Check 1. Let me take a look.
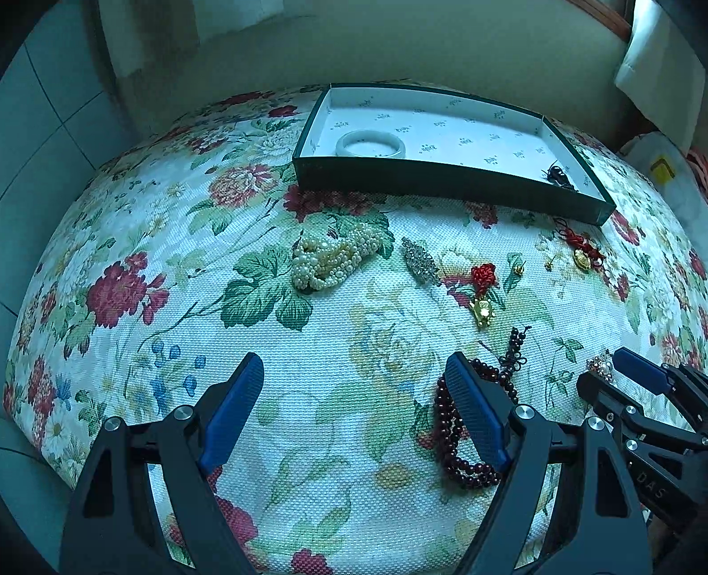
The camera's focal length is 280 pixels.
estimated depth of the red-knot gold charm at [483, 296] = 16.5 cm.
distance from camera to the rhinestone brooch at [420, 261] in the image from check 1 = 17.5 cm.
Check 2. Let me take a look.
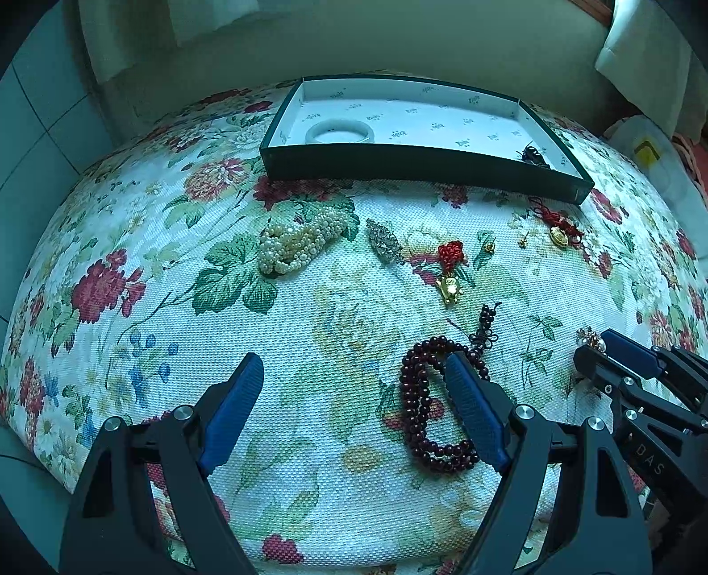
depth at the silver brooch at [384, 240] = 17.6 cm.
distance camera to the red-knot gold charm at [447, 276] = 16.8 cm.
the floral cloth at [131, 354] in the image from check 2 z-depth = 14.1 cm.
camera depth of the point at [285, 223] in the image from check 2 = 19.3 cm.
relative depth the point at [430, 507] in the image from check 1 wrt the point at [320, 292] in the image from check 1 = -6.9 cm.
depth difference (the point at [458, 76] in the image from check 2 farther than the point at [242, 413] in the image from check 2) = 37.6 cm.
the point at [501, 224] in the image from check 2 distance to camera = 19.8 cm.
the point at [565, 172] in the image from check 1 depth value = 25.8 cm.
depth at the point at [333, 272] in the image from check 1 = 17.4 cm.
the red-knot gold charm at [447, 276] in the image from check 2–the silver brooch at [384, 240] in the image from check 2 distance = 4.7 cm.
